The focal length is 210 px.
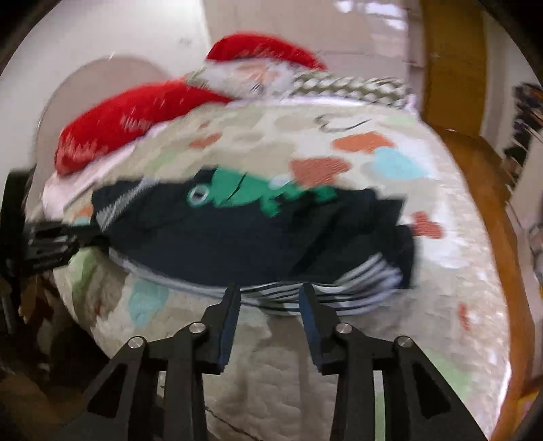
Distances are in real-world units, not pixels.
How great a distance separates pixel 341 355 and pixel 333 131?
414mm

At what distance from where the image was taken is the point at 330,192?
7.46 inches

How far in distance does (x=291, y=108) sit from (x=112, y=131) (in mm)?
717

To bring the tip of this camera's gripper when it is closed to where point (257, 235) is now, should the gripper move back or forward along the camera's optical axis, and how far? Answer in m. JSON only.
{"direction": "forward", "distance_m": 0.071}

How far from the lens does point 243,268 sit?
179 mm

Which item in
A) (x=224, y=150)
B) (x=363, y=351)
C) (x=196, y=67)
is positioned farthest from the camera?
(x=196, y=67)

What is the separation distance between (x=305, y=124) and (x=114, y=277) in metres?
0.462

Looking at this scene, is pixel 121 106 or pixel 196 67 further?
pixel 196 67

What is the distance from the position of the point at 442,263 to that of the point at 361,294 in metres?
0.110

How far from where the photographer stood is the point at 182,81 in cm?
64.9

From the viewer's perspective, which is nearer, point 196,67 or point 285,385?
point 285,385

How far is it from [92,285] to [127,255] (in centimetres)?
9.9

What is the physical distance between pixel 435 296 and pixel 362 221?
0.100 meters

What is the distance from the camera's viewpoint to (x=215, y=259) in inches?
7.48

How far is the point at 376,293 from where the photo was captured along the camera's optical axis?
0.135 meters

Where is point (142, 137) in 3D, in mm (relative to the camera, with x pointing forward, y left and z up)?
(694, 530, 404)

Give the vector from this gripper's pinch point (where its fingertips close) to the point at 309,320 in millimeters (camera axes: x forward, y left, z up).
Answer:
(-38, -18, -4)

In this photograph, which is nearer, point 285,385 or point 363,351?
point 363,351

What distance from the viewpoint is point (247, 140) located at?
40.1 cm

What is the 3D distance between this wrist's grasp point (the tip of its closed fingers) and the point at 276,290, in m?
0.011

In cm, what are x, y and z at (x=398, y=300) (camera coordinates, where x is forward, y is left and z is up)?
(14.3, -10.9, -5.5)

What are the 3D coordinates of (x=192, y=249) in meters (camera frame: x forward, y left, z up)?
(0.200, 0.076, -0.016)

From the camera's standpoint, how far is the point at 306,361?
0.418 feet

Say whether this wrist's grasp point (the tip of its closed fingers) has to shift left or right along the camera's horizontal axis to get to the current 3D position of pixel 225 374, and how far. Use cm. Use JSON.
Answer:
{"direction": "left", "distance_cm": 3.3}

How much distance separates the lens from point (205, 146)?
0.428m

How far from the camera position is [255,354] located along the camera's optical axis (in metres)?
0.137

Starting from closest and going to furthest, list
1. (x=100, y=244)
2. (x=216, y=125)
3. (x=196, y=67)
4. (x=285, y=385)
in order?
(x=285, y=385), (x=100, y=244), (x=216, y=125), (x=196, y=67)
